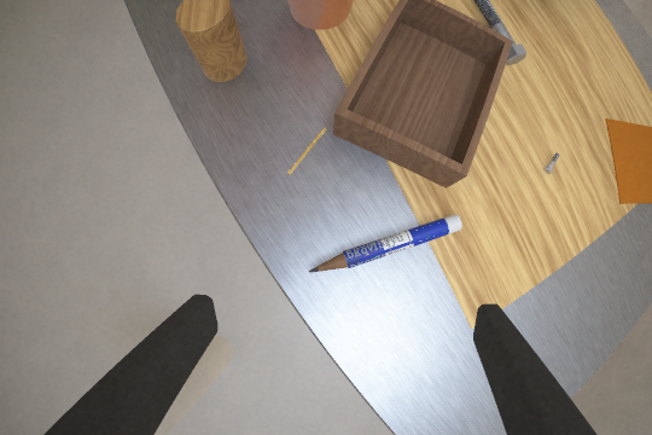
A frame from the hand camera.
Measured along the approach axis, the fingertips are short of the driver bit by nine inches.
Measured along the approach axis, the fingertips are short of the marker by seven inches.
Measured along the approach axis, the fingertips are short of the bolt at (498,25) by twelve inches.
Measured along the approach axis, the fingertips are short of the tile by eleven inches.
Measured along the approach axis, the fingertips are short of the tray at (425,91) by ten inches.
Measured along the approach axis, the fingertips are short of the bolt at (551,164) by ten inches.
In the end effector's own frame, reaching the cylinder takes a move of five inches to the left, five inches up and seven inches forward.
